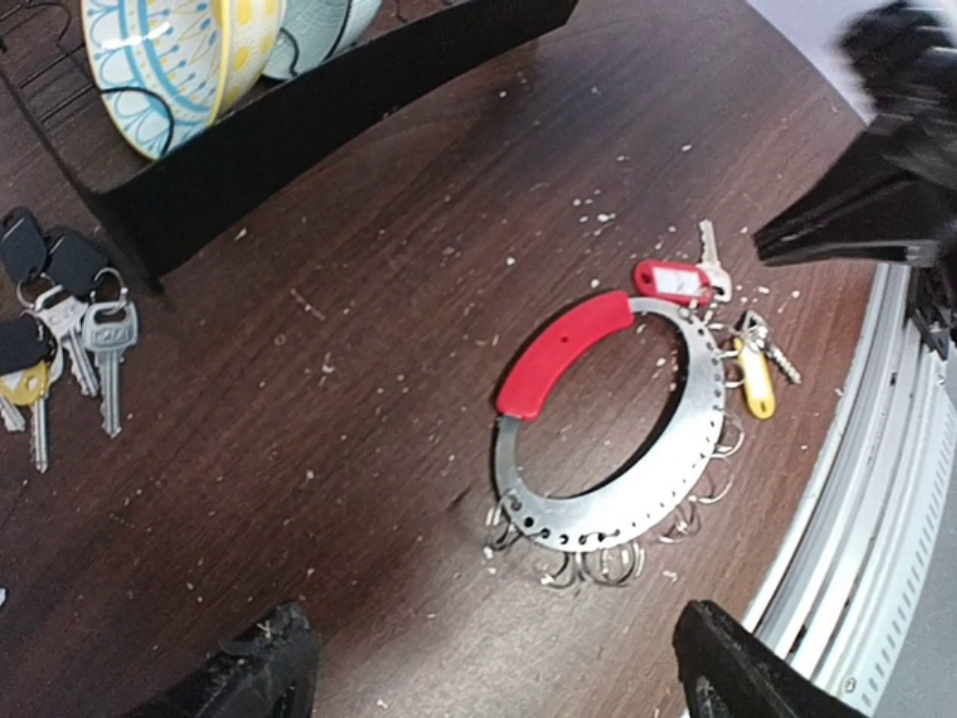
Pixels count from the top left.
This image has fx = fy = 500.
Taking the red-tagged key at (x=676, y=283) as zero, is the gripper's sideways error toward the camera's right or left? left
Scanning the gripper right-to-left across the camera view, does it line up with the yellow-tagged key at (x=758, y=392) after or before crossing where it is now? before
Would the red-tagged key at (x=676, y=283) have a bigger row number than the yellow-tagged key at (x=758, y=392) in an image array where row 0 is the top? no
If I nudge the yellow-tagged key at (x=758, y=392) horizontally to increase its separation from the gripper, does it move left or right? right
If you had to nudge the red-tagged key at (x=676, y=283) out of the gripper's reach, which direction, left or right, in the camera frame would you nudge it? right
